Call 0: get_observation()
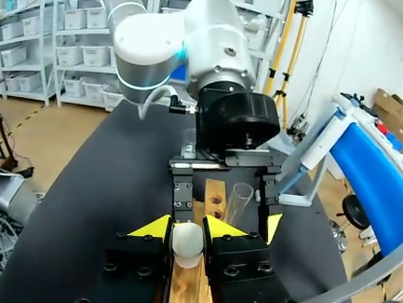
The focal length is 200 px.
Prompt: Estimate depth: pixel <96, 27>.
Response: 1.5 m.

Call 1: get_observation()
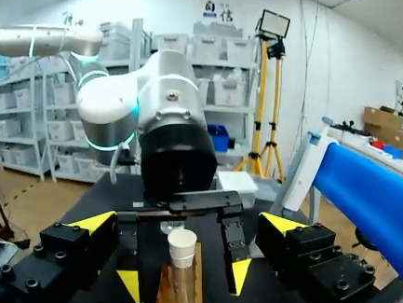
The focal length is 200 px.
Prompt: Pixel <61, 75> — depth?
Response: 1.9 m.

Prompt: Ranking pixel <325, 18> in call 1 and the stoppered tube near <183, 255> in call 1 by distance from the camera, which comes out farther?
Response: Pixel <325, 18> in call 1.

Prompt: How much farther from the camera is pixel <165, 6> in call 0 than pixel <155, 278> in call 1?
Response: 1.2 m.

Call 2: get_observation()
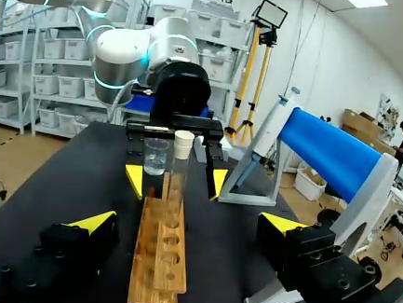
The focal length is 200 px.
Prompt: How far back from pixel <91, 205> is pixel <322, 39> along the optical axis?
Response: 1.8 m.

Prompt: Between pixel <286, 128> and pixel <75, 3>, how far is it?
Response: 0.7 m.

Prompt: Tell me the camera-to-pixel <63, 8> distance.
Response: 1.2 m.

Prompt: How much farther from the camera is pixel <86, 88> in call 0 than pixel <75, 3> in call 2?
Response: 1.4 m.

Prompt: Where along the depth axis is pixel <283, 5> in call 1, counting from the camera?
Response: 1.9 m.

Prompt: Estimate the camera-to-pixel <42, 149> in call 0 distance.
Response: 1.4 m.

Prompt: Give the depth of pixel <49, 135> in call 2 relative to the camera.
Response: 1.9 m.

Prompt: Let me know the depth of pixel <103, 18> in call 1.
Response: 1.9 m.

